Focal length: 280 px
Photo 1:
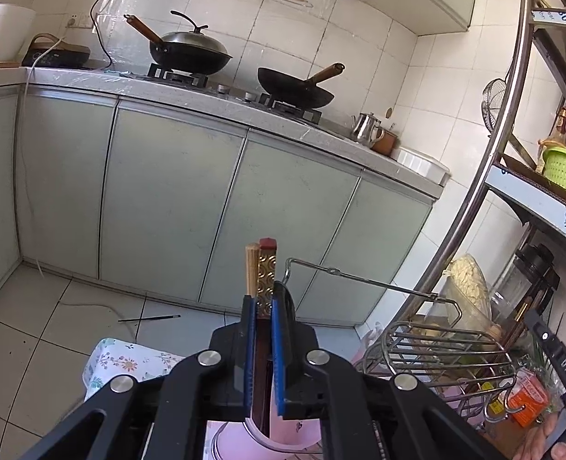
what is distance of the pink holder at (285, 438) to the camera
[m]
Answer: 0.150
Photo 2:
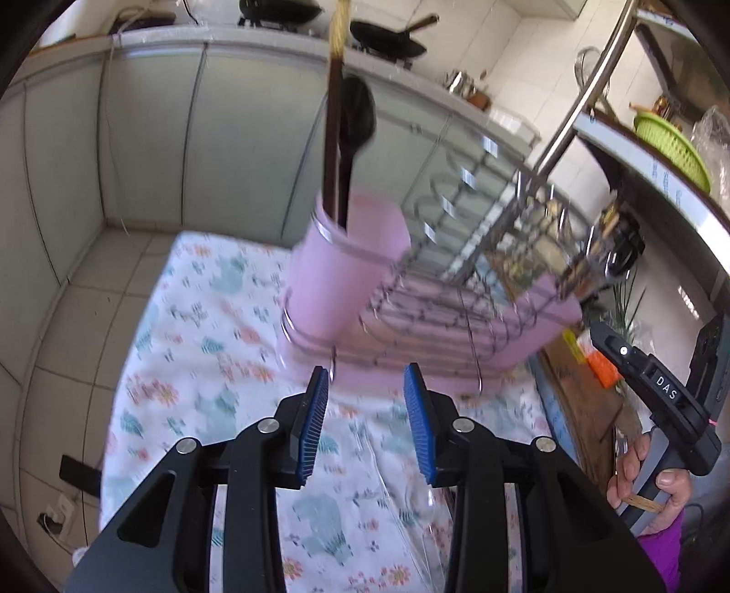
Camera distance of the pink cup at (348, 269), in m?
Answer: 0.160
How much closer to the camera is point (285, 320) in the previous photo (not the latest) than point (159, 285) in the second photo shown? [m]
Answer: 0.136
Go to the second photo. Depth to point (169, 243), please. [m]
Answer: 0.857
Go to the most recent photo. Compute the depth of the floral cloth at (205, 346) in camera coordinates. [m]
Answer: 0.225
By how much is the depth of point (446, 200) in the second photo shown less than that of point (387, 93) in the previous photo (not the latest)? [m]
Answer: 0.333
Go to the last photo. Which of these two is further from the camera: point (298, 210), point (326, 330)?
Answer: point (298, 210)
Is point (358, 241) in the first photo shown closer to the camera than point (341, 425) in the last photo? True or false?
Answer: false
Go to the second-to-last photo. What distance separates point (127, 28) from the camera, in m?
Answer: 0.915
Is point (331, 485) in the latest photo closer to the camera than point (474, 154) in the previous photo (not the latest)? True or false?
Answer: true
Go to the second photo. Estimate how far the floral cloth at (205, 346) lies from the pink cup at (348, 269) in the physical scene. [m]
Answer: 0.163
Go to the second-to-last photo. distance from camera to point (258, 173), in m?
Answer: 0.829
